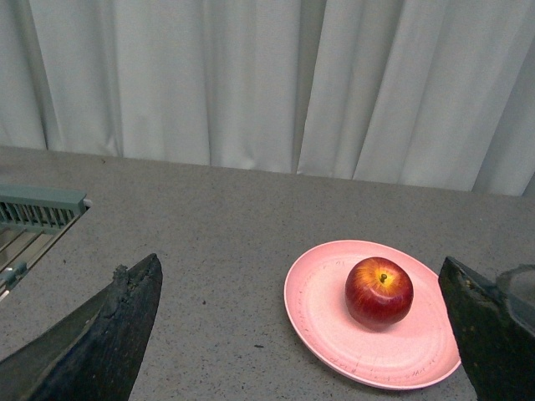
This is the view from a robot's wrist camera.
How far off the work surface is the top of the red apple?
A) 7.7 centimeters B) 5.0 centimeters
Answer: A) 7.7 centimeters
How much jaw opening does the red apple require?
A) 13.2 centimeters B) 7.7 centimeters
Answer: B) 7.7 centimeters
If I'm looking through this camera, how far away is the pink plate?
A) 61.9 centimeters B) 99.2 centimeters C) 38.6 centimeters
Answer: C) 38.6 centimeters
